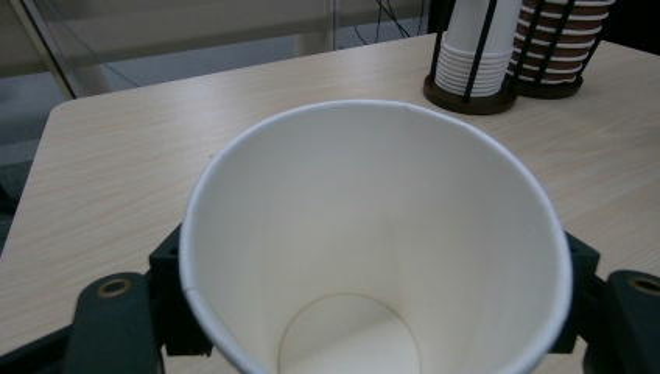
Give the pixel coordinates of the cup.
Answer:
(374, 234)

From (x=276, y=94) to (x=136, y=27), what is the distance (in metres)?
1.212

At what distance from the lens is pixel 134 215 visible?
0.835ft

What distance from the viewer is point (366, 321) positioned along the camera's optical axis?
0.129 meters

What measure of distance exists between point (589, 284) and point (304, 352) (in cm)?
9.0

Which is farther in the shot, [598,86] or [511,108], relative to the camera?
[598,86]

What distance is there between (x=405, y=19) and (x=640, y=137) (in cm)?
166.7

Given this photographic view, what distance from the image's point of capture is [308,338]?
0.125 m

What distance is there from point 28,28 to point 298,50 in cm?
127.9

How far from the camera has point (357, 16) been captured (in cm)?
166.0

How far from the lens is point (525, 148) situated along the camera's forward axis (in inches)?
12.62

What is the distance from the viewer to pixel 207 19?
139.0cm

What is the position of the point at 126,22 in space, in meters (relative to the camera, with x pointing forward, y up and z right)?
(1.259, 0.619, -0.763)

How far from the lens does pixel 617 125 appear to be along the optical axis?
0.352 meters

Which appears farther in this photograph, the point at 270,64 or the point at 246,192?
the point at 270,64

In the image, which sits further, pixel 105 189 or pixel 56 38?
pixel 56 38

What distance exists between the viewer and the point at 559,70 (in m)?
0.383

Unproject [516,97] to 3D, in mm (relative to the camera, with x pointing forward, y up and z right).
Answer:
(382, 102, 212)
